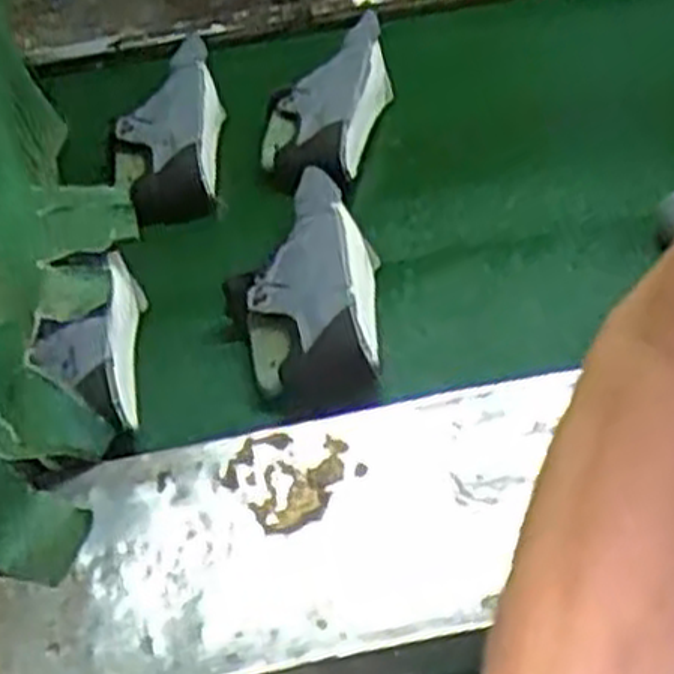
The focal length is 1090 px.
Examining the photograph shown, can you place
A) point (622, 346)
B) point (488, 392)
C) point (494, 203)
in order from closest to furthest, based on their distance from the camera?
point (622, 346) < point (488, 392) < point (494, 203)

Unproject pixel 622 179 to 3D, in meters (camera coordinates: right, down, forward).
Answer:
(0.331, -0.183, 1.263)

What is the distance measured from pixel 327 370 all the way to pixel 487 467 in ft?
0.646

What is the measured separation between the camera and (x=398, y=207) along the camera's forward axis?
127.3 cm

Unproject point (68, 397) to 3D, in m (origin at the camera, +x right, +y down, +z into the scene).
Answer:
(-0.242, 0.054, 0.976)

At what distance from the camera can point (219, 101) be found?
1301 mm

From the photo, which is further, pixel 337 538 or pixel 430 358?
pixel 430 358

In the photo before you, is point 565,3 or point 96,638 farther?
point 565,3

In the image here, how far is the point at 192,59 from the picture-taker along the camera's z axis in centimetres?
133.0

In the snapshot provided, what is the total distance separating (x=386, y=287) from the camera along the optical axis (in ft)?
3.755

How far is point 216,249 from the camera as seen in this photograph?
1201 millimetres

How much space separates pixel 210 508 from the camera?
36.34 inches

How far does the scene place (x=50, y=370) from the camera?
974 millimetres

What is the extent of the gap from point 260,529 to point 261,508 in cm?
1.9

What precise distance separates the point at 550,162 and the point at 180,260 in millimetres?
509

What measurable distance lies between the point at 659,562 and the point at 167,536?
1.915 feet

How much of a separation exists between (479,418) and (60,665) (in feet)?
1.321

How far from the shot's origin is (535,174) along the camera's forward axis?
133.6cm

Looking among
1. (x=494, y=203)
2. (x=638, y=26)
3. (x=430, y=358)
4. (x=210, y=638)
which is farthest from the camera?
(x=638, y=26)

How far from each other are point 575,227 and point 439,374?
0.243 m

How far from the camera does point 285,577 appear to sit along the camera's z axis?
0.869 m

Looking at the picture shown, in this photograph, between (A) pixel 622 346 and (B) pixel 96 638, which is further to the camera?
(B) pixel 96 638

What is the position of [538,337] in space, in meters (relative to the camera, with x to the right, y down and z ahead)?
(0.211, 0.000, 1.147)
